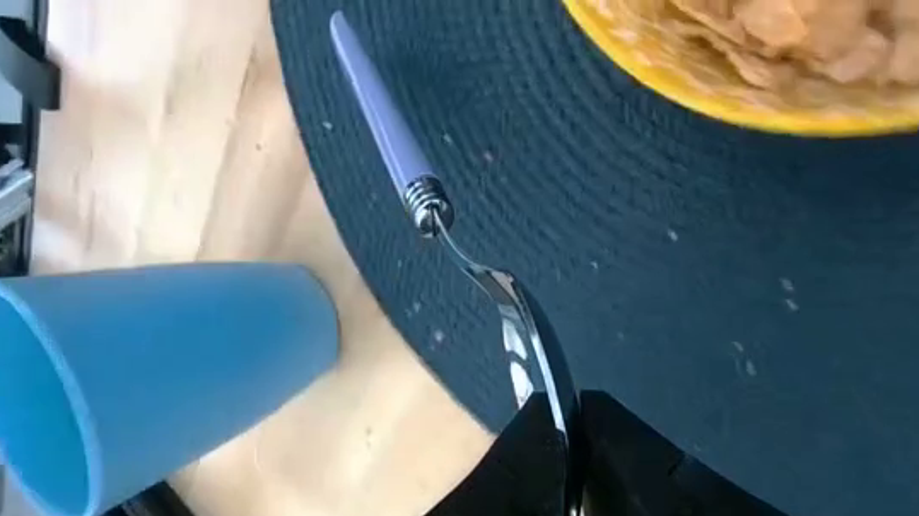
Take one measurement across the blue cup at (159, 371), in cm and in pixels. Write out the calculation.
True span: about 7.2 cm
Edge pixels: (151, 267), (168, 474)
Apparent span = sqrt((168 - 151)^2 + (474 - 267)^2) = 208 px
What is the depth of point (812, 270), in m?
0.145
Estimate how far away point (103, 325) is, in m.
0.167
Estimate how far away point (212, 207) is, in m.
0.260
